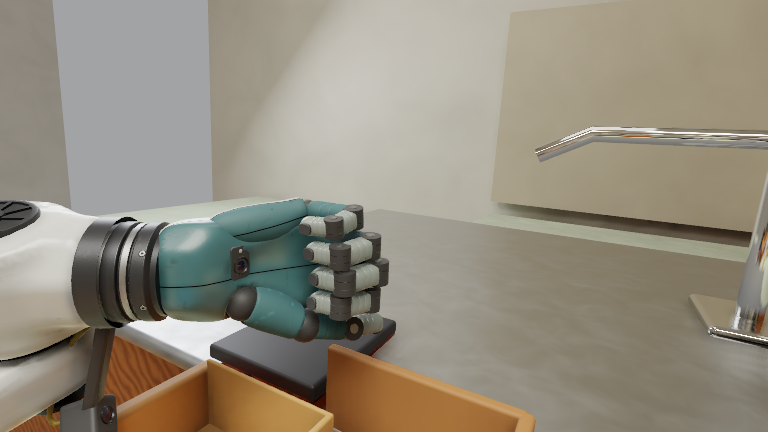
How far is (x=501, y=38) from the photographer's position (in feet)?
5.81

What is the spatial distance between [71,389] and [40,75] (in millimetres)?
5192

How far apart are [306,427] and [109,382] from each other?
104.2 centimetres

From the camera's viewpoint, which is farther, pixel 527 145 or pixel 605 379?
pixel 527 145

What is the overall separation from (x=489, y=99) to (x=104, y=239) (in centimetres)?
182.2

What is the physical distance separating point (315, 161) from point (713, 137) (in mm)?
2012

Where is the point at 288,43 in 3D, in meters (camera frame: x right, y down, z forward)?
(-0.565, -1.020, 2.340)

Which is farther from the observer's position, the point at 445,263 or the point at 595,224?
the point at 595,224

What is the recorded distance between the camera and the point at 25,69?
3.88 metres

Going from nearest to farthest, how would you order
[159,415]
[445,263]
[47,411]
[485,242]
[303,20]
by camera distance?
[47,411], [159,415], [445,263], [485,242], [303,20]

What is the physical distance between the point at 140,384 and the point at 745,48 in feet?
6.82

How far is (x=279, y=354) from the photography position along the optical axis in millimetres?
388

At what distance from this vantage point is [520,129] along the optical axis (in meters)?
1.70

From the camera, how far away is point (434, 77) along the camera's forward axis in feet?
6.37

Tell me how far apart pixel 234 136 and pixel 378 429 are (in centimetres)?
264.5

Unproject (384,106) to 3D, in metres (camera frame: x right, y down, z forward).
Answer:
(0.003, -0.580, 2.094)

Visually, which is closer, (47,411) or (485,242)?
(47,411)

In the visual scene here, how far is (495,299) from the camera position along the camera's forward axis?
0.63 m

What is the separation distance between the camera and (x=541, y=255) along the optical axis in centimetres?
91.7

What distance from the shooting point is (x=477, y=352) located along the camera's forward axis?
467 millimetres

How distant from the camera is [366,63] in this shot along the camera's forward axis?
83.10 inches

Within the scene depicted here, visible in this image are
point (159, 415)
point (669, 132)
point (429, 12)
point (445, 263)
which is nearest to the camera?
point (159, 415)

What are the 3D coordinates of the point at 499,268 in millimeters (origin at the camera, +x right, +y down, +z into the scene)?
(233, 106, 799)
